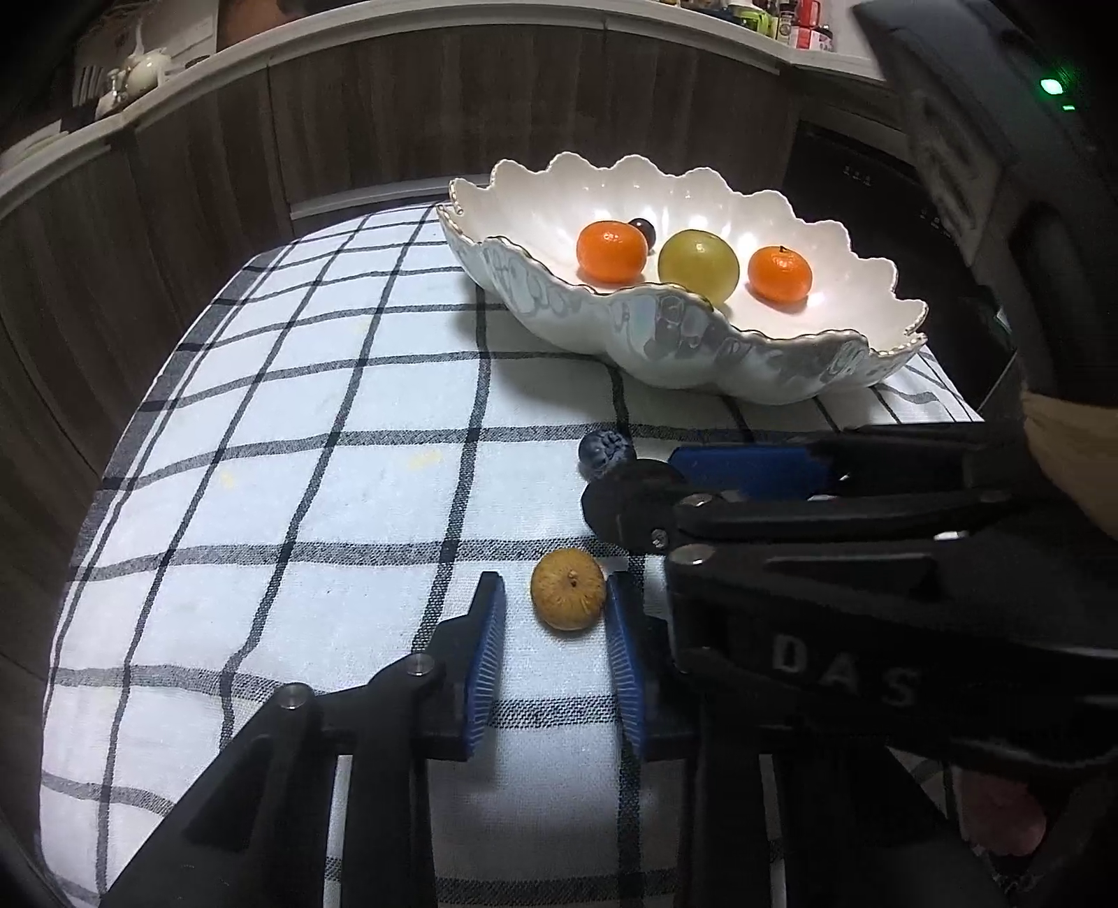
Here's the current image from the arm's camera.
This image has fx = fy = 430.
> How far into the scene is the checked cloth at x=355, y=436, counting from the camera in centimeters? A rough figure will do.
Around 16 centimetres
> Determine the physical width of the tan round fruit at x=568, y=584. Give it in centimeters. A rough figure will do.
Around 2 centimetres
